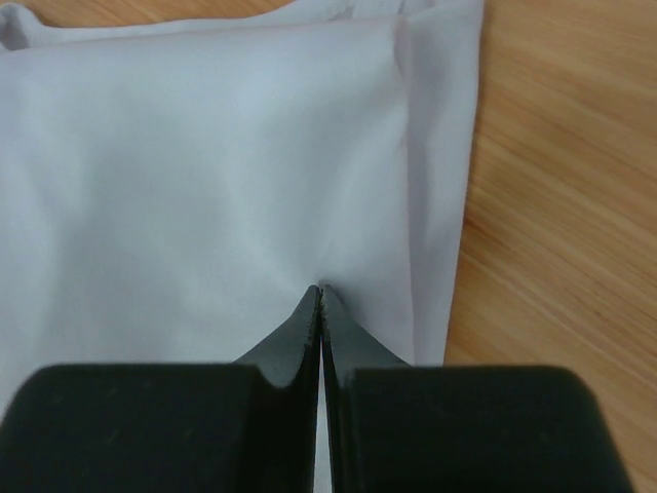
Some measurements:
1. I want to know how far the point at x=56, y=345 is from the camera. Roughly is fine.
The image puts the point at x=56, y=345 at a depth of 209 millimetres.
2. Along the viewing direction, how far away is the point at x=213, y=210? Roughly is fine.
From the lens, the point at x=213, y=210 is about 169 millimetres away.
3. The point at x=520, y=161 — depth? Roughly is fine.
The camera is separated from the point at x=520, y=161 by 134 millimetres.
